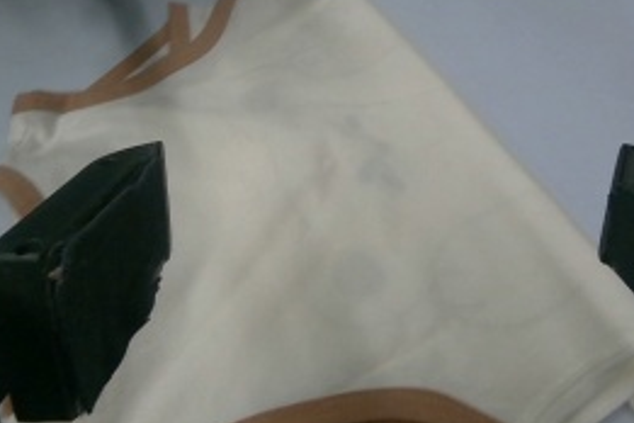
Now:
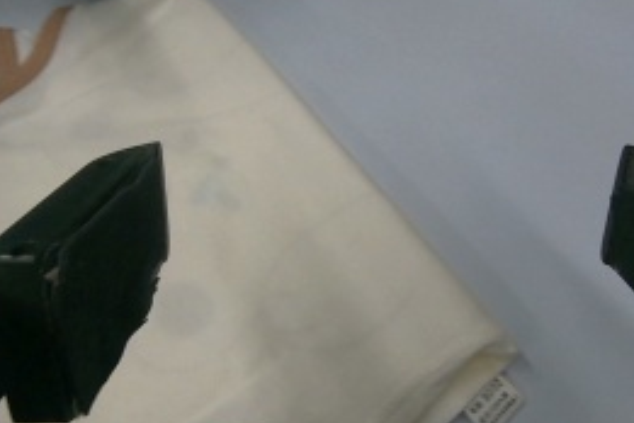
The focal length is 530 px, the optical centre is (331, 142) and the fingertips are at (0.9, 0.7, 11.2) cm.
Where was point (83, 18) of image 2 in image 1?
[251, 2]
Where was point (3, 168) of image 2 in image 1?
[184, 128]
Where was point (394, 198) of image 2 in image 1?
[555, 197]
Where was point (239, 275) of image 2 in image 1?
[408, 250]
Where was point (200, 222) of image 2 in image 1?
[368, 198]
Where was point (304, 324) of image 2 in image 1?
[475, 301]
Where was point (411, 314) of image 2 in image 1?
[577, 306]
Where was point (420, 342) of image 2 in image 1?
[586, 332]
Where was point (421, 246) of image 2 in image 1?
[584, 244]
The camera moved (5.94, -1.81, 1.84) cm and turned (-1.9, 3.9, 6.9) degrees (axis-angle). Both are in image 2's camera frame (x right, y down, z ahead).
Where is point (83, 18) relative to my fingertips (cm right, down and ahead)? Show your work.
In image 1: (251, 2)
Lens distortion: small
Corrected for the turn = (251, 2) rotated by (1.9, -3.9, -6.9) degrees = (195, -6)
Parallax in x = 195 - 83 = 112 px
Pixels from centre = 195 - 331 = -136 px
Depth = (focal length * move right - pixels from centre * move ahead) / parallax = (530 * 5.94 - (-136) * 1.84) / 112 = (3148.2 - (-250.24)) / 112 = 3398.44 / 112 = 30.3 cm
Right of the camera = (x - centre x) * depth / focal length = (83 - 331) * 30.3 / 530 = -14.2 cm
Down from the camera = (y - centre y) * depth / focal length = (18 - 142) * 30.3 / 530 = -7.1 cm
From the fingertips = (right, down, depth) - fingertips = (-14.2, -7.1, 30.3) - (0.9, 0.7, 11.2) = (-15.1, -7.8, 19.1) cm
Between the fingers? no
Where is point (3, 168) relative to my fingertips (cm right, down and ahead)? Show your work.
In image 1: (184, 128)
Lens distortion: small
Corrected for the turn = (184, 128) rotated by (1.9, -3.9, -6.9) degrees = (143, 130)
Parallax in x = 143 - 3 = 140 px
Pixels from centre = 143 - 331 = -188 px
Depth = (focal length * move right - pixels from centre * move ahead) / parallax = (530 * 5.94 - (-188) * 1.84) / 140 = (3148.2 - (-345.92)) / 140 = 3494.12 / 140 = 25.0 cm
Right of the camera = (x - centre x) * depth / focal length = (3 - 331) * 25.0 / 530 = -15.5 cm
Down from the camera = (y - centre y) * depth / focal length = (168 - 142) * 25.0 / 530 = 1.2 cm
From the fingertips = (right, down, depth) - fingertips = (-15.5, 1.2, 25.0) - (0.9, 0.7, 11.2) = (-16.4, 0.5, 13.8) cm
Between the fingers? no
